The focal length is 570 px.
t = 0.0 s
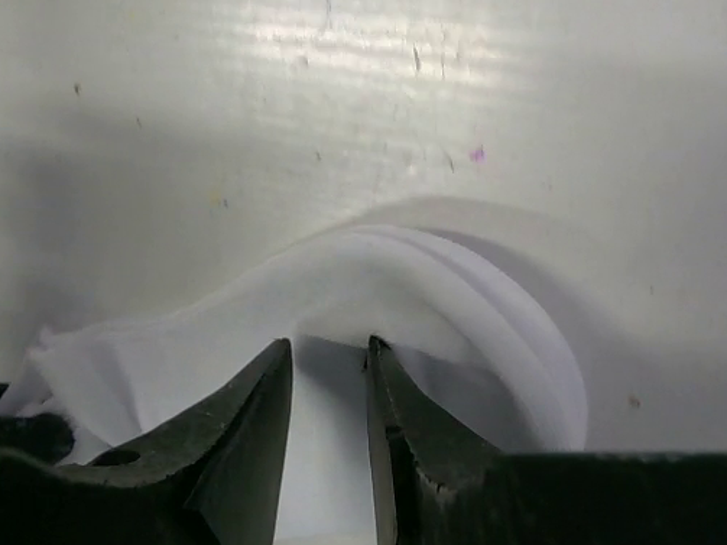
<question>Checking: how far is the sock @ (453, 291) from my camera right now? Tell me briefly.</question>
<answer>Somewhere near 138 millimetres.</answer>
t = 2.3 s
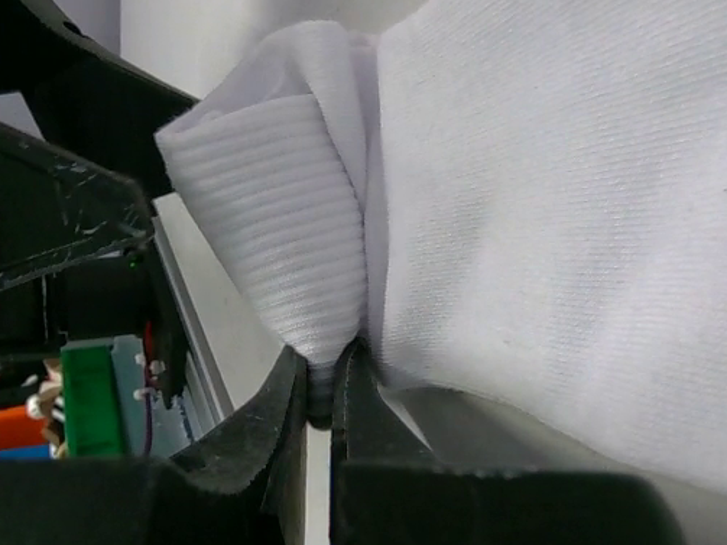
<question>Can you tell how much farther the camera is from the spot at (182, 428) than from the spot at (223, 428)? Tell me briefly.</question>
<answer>306 millimetres farther.</answer>
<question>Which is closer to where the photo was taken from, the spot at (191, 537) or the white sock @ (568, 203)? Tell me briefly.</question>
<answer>It's the spot at (191, 537).</answer>
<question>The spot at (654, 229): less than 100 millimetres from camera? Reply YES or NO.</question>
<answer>YES.</answer>
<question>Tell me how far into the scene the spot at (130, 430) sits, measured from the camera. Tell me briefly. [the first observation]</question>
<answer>The depth is 186 millimetres.</answer>
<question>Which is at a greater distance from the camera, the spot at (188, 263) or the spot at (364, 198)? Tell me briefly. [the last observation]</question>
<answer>The spot at (188, 263) is deeper.</answer>
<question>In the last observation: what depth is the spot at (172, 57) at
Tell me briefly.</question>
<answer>Roughly 349 millimetres.</answer>
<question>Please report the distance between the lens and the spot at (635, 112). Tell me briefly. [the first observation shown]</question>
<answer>Somewhere near 119 millimetres.</answer>
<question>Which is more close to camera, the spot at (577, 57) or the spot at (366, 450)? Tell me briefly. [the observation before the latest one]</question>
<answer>The spot at (577, 57).</answer>
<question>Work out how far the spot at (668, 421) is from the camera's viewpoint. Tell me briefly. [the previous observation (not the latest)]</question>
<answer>129 millimetres or so.</answer>
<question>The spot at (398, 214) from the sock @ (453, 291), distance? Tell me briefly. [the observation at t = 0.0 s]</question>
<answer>23 millimetres or so.</answer>
